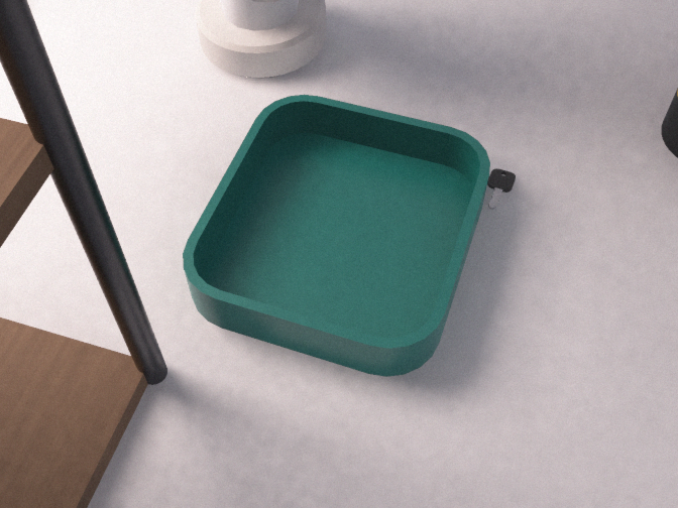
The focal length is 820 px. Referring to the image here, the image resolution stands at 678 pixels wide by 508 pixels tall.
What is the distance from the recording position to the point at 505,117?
0.68 metres

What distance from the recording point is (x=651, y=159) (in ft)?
2.15

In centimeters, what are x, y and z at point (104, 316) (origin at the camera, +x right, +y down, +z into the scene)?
(-16.5, 4.4, 57.4)

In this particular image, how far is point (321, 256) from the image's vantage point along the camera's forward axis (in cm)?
59.9

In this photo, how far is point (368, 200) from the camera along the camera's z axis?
24.77 inches

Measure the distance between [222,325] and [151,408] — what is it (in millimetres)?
74

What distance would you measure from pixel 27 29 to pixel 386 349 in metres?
0.29

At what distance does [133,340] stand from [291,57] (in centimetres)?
31.3

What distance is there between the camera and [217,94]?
703 millimetres

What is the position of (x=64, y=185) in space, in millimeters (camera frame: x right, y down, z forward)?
(-127, -32, 376)

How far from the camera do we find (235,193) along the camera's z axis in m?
0.61

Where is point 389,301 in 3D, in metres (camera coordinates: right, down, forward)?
(0.036, 0.034, 0.576)

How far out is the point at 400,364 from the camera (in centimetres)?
53.3

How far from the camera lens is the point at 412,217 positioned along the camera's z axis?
619mm

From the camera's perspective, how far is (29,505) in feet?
1.57
